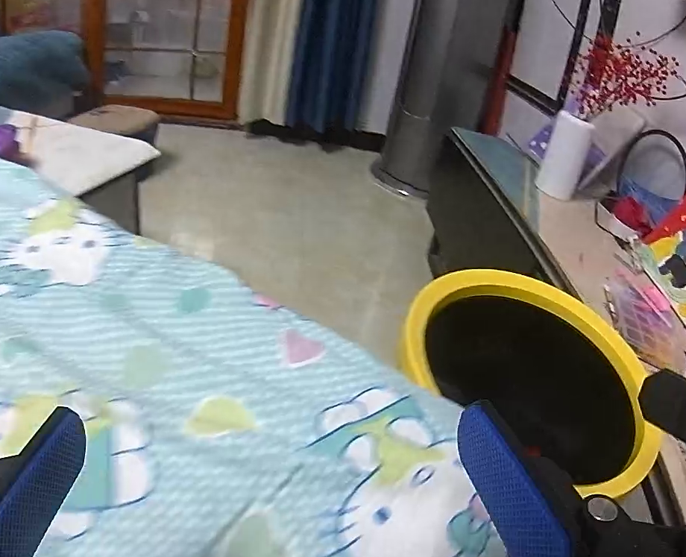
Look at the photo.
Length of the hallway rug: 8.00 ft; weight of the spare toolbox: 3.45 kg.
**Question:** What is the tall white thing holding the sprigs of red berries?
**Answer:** A white vase

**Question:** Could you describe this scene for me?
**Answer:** This is an indoor room with a pale, shiny floor, seen over a light blue surface covered in cartoon cat fabric. On the right, a long cabinet holds a vase and assorted clutter, with a yellow-rimmed object in front of it. Curtains and a wooden-framed glass door are at the back.

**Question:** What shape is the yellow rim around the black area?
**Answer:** The yellow rim is round, like a ring.

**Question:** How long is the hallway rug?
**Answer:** 8.00 ft

**Question:** When you look at this picture and think about how far things are from the camera, which would you say is nearer, the point at (264,133) or the Hello Kitty blanket at (6,336)? Reply in plain English.
**Answer:** The Hello Kitty blanket at (6,336), by the look of it.

**Question:** The point at (133,56) closer than 1.1 m to the lens? Yes or no?
**Answer:** No

**Question:** Give me the depth of the point at (597,126). Round it. Answer in a sentence.
**Answer:** I'd say 1.1 m.

